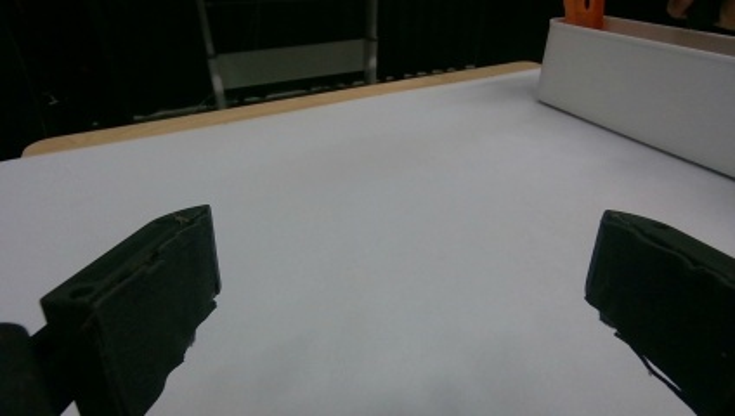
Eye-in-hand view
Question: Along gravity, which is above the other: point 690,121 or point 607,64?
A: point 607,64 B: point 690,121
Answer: A

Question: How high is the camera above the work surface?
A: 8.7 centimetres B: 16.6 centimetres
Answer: B

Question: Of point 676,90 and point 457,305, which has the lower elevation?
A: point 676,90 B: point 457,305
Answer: B

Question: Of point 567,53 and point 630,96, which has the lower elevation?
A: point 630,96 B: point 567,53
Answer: A

